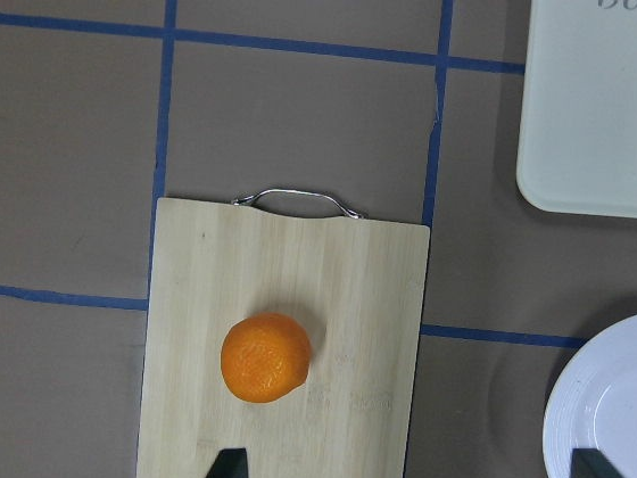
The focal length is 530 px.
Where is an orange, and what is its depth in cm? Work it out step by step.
Position in the image: (265, 347)
Opposite edges: (266, 313), (266, 402)
Size in pixels = 402 − 313 = 89 px
Physical size ≈ 7.1 cm
Depth = focal length × physical size ÷ size in pixels = 530 × 7.1 ÷ 89 = 42.3 cm
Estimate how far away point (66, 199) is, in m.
0.476
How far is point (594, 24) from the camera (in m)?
0.464
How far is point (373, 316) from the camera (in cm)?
47.6
